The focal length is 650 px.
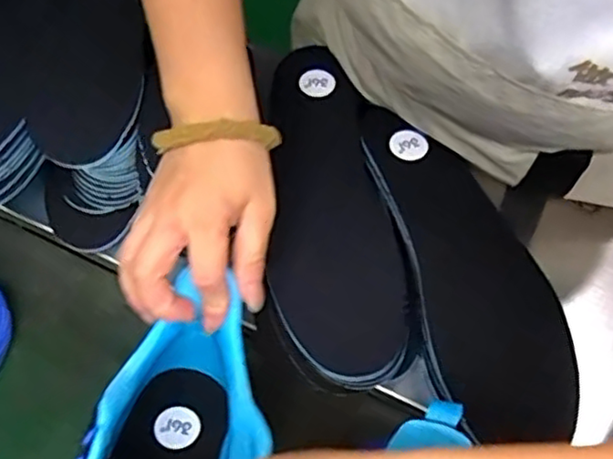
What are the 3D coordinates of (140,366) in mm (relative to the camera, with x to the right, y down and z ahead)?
(-88, 73, 347)

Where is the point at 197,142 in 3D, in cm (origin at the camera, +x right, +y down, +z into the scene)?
(-5.9, -4.7, 35.1)

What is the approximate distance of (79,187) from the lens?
18.13 inches

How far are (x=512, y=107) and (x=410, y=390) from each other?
0.220m

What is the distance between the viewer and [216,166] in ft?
1.132

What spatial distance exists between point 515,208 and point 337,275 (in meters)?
0.174

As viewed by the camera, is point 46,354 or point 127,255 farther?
point 46,354

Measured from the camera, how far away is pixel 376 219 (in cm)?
44.9

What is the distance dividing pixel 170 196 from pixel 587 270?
310 millimetres

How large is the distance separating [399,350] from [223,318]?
11.4cm

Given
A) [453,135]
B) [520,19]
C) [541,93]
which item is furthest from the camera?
[453,135]

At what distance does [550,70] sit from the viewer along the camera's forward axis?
0.246m

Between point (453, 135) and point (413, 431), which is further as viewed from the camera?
point (453, 135)

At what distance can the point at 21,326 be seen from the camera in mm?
458

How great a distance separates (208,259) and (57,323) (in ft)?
0.628

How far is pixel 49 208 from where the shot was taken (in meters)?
0.474

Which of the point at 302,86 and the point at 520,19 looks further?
the point at 302,86

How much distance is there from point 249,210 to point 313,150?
0.428 ft

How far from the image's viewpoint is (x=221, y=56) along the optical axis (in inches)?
14.07

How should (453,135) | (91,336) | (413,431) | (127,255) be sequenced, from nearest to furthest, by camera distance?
(413,431) < (127,255) < (453,135) < (91,336)

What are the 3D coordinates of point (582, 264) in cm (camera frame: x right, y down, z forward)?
(20.2, 2.6, 48.5)

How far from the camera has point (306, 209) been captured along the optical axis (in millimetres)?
453

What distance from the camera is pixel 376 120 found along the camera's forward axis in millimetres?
483
